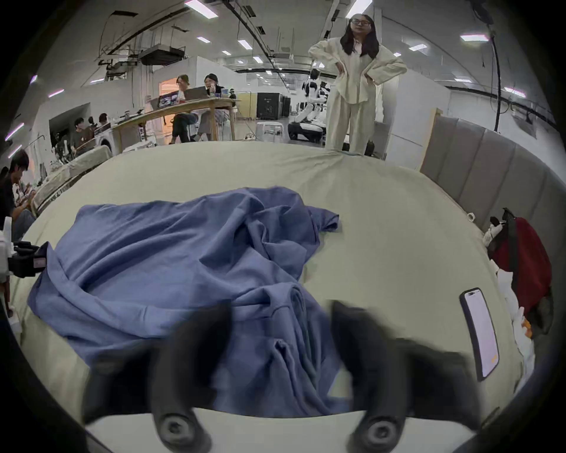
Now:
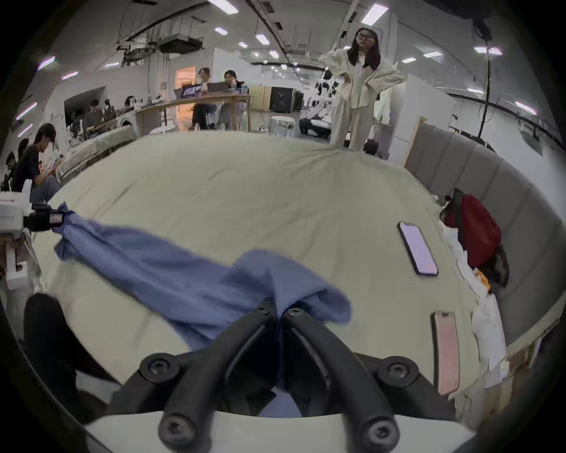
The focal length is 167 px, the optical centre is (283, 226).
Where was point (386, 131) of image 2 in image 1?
[380, 129]
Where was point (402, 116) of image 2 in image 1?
[398, 112]
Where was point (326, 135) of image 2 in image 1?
[317, 139]
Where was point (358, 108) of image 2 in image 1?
[357, 103]
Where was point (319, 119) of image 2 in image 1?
[308, 122]
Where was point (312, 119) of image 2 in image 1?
[301, 123]
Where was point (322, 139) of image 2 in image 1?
[314, 144]
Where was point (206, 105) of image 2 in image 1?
[186, 115]
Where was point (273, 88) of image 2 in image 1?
[259, 95]
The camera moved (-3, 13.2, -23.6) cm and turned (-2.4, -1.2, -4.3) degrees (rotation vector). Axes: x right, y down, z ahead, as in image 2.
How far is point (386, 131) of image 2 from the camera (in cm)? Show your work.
Same point in image 1: (380, 129)
Lens distortion: too large to triangulate
Estimated depth ≈ 246.2 cm
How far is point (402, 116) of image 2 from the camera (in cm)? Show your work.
Same point in image 1: (398, 112)
Lens distortion: too large to triangulate
Estimated depth ≈ 186.6 cm
